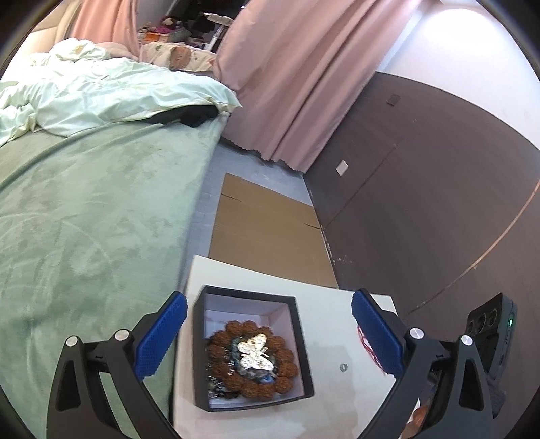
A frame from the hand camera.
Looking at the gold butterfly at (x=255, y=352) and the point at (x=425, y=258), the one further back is the point at (x=425, y=258).
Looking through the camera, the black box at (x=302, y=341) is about 7.8 in away.
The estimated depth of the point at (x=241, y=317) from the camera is 9.5 in.
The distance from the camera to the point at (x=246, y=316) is 9.6 in.
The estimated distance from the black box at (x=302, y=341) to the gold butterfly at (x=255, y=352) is 2.0 in.
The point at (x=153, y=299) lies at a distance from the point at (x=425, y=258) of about 35.0 in.
